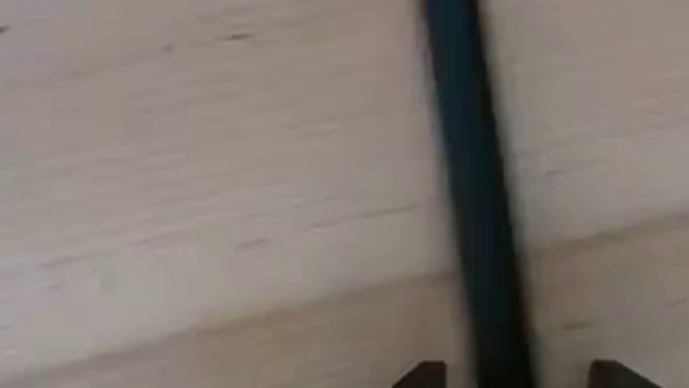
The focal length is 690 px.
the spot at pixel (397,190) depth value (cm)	11
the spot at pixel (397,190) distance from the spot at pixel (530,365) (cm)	4
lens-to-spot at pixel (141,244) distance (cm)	12
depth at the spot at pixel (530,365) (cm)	10
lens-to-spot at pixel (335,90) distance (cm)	12
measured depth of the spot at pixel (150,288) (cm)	12
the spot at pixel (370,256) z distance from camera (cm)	11
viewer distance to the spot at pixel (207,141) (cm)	12
